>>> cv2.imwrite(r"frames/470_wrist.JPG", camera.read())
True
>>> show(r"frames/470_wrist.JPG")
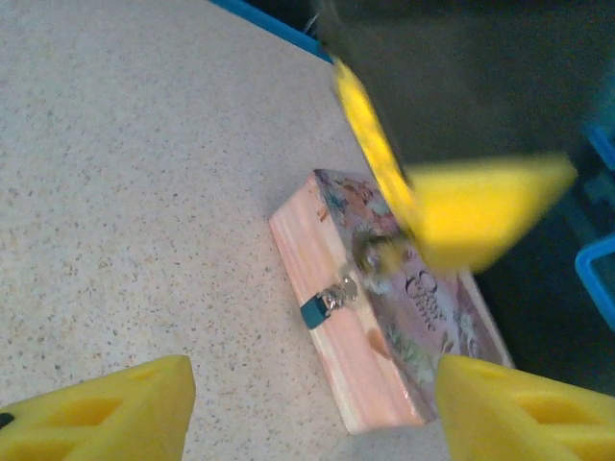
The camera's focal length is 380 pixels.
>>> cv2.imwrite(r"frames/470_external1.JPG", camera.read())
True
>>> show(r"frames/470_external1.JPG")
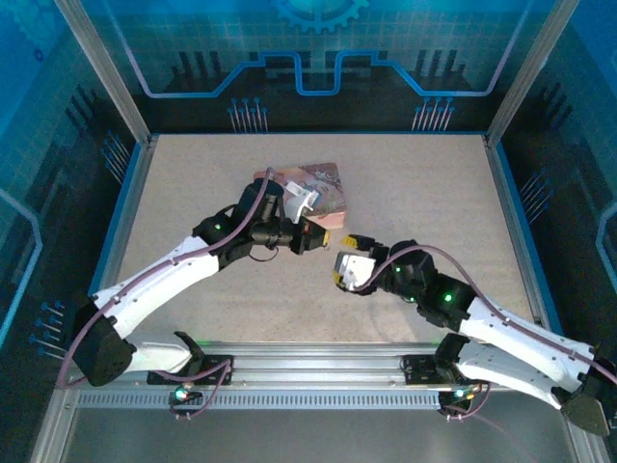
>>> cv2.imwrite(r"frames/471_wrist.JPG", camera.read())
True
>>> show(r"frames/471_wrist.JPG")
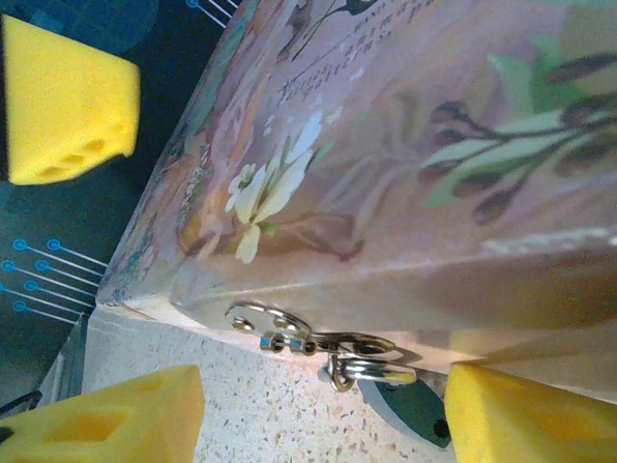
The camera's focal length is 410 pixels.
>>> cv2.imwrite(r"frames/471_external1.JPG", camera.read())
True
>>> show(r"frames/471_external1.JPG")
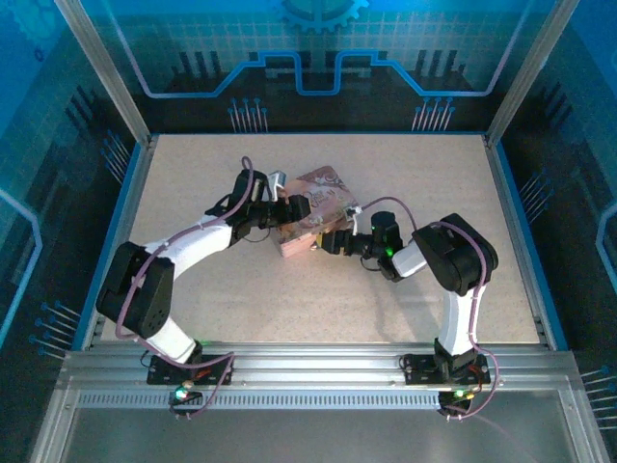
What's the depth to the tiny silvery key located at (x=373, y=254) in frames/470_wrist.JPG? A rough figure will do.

36 centimetres

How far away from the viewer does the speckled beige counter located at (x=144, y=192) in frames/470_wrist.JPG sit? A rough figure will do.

34 centimetres

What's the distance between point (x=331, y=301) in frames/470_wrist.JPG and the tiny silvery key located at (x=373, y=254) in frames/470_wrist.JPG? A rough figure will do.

6 centimetres

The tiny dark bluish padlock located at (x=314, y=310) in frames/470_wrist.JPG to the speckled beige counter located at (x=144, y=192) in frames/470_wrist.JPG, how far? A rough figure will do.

19 centimetres

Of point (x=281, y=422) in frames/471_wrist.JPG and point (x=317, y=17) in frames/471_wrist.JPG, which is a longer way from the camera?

point (x=281, y=422) in frames/471_wrist.JPG

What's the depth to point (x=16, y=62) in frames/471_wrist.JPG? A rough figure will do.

14 centimetres

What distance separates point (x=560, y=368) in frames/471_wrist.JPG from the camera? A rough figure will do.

6 centimetres

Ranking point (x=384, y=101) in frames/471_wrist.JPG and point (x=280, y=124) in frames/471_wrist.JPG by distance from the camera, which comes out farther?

point (x=280, y=124) in frames/471_wrist.JPG

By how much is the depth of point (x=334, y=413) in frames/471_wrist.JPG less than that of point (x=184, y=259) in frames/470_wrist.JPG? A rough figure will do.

18 centimetres

